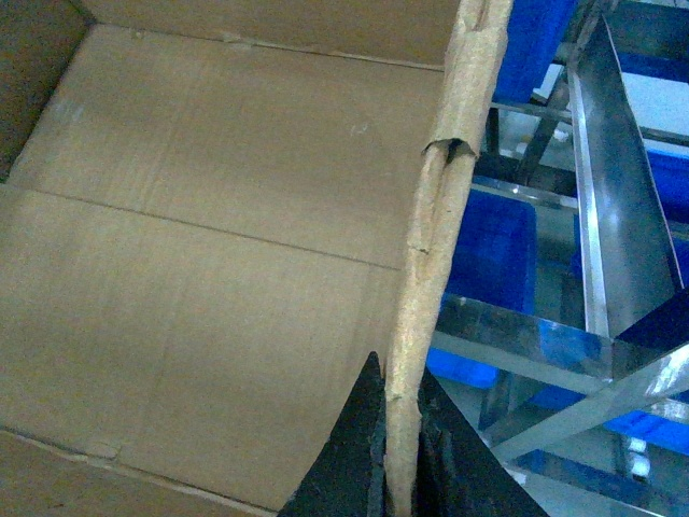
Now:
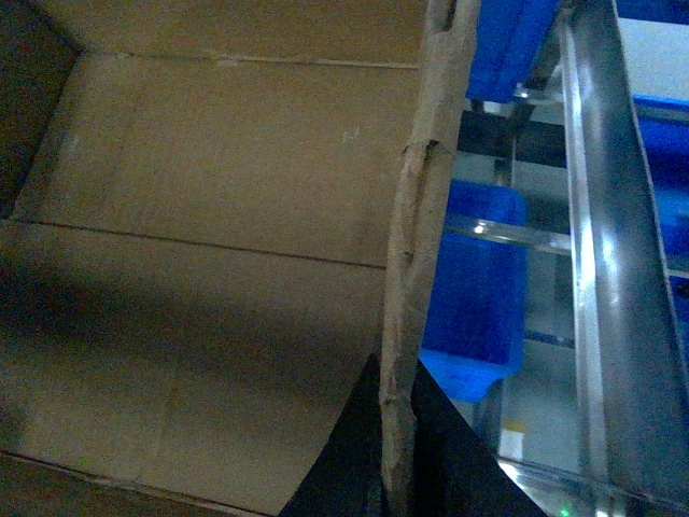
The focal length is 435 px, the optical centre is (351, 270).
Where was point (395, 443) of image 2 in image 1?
on the gripper
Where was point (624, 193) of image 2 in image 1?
[620, 154]
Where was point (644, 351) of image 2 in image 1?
[636, 240]
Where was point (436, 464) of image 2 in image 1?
on the gripper
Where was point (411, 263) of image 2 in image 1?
moved
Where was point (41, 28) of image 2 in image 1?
out of view
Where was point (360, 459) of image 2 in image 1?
on the gripper
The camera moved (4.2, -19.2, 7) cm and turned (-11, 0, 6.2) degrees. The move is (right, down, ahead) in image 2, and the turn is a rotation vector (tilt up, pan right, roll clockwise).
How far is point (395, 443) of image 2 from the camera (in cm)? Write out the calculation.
In image 1: it moves with the camera, so can't triangulate
Estimated depth ≈ 7.0 cm
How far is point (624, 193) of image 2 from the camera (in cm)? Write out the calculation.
In image 1: (620, 154)
Lens distortion: small
Corrected for the turn = (620, 154) rotated by (11, 0, -6.2) degrees = (622, 27)
Disparity in y = 27 - 193 = -166 px
Pixels from centre = 27 - 270 = -243 px
Depth = (focal length * move down - pixels from centre * move ahead) / disparity = (435 * (-19.2) - (-243) * 7) / (-166) = (-8352 - (-1701)) / (-166) = -6651 / (-166) = 40.1 cm
